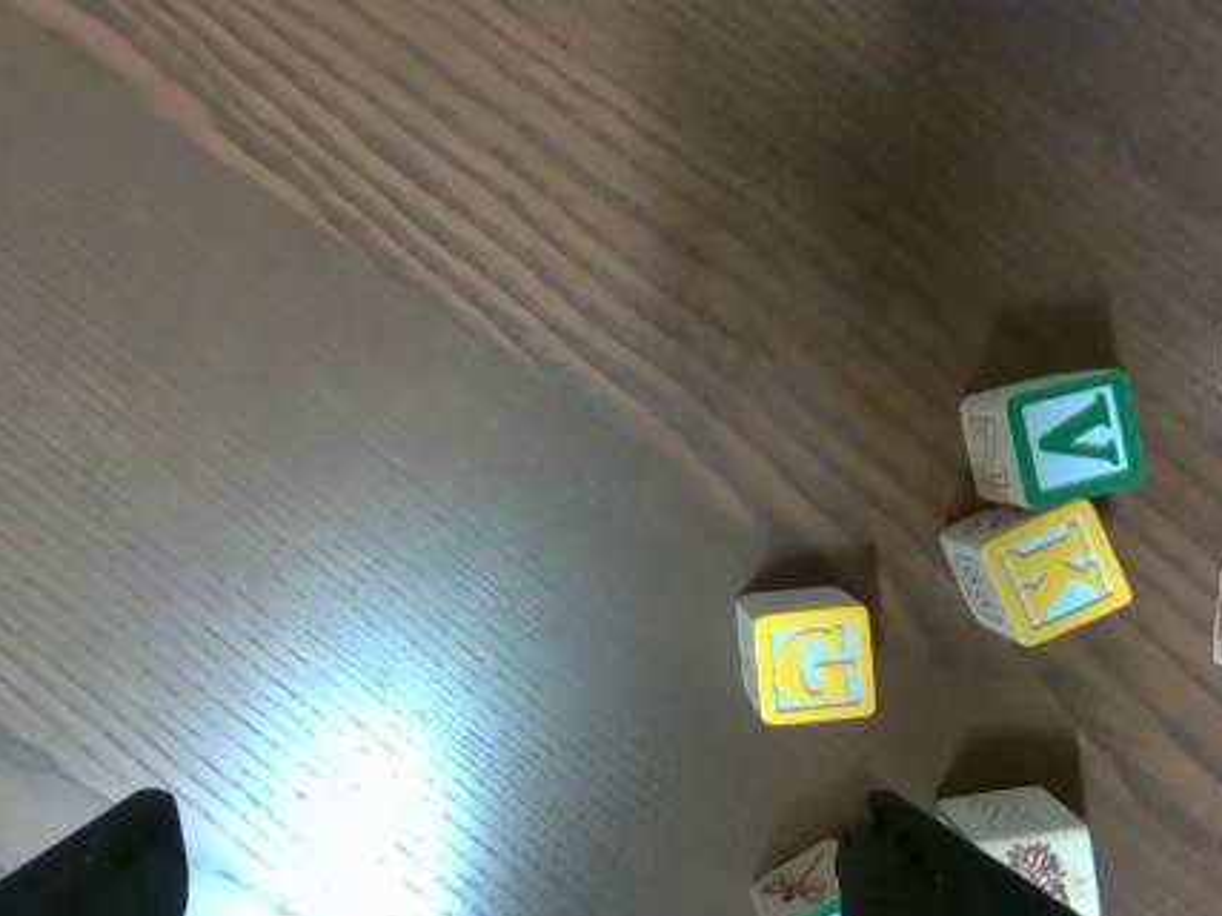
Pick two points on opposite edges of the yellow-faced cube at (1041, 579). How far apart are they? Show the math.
Real size: about 3.4 cm
Edges: (1011, 509), (1063, 630)
Size in pixels = sqrt((1063 - 1011)^2 + (630 - 509)^2) = 132 px
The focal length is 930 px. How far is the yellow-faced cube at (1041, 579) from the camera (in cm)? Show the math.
Depth = focal length * real size / size in pixels = 930 * 3.4 / 132 = 24.0 cm
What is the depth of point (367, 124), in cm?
26.9
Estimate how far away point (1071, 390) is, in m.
0.232
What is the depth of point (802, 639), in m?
0.244
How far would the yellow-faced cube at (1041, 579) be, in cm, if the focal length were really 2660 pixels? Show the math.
Depth = focal length * real size / size in pixels = 2660 * 3.4 / 132 = 68.5 cm
